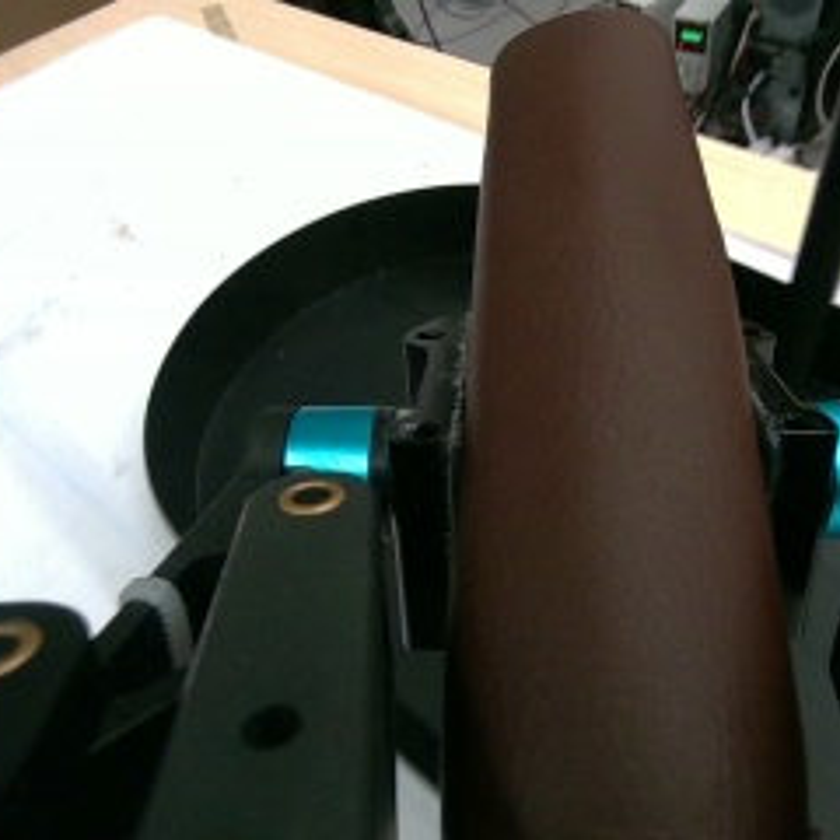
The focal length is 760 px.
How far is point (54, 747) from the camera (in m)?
0.053
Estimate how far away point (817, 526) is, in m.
0.090
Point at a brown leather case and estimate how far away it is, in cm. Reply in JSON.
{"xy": [621, 726], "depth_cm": 6.7}
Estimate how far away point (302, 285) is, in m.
0.250
